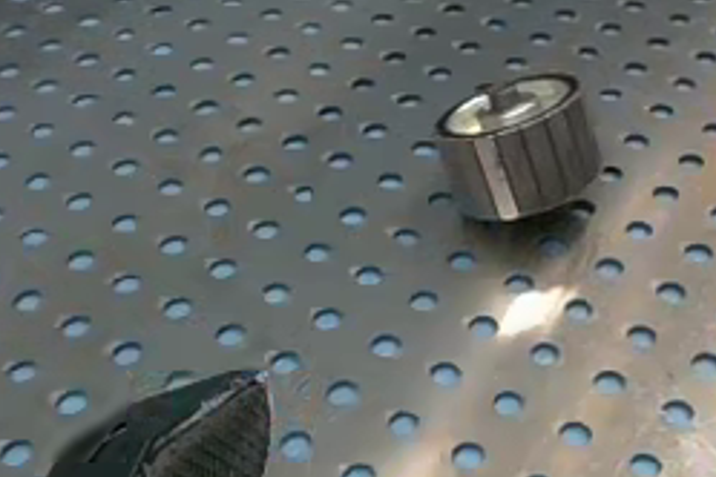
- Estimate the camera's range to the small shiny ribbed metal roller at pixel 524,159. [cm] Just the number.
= 24.8
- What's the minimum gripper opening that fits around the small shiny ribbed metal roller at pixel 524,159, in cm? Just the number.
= 3.3
